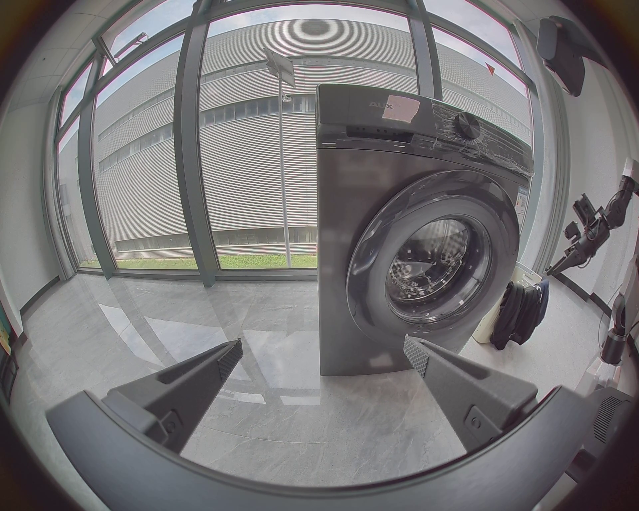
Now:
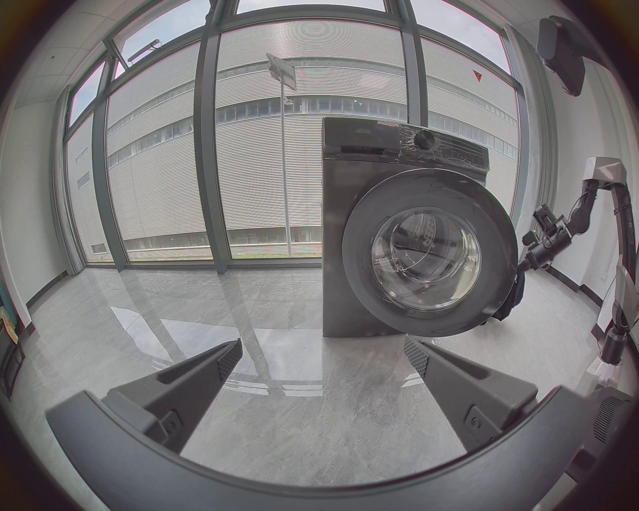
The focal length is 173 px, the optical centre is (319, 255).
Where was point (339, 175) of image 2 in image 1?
[343, 173]
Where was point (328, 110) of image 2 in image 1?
hidden
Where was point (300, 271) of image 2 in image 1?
[296, 285]
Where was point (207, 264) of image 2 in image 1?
[194, 274]
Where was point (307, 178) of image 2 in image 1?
[308, 178]
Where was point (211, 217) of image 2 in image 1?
[194, 224]
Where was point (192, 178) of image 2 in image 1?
[175, 179]
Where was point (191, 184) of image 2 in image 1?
[175, 186]
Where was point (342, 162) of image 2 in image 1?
[348, 152]
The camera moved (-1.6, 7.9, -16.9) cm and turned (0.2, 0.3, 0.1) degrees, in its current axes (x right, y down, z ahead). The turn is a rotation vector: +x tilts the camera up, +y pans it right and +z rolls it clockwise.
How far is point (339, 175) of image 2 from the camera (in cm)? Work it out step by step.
Match in image 1: (343, 173)
Lens distortion: small
With the camera's turn undone = (343, 173) rotated by (-0.2, -0.3, -0.1) degrees = (342, 174)
Shift in x = 342 − 339 = 3 px, too small to triangulate
Depth ≈ 45.5 cm
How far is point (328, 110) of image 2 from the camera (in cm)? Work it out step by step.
Match in image 1: hidden, so can't triangulate
Depth ≈ 94.4 cm
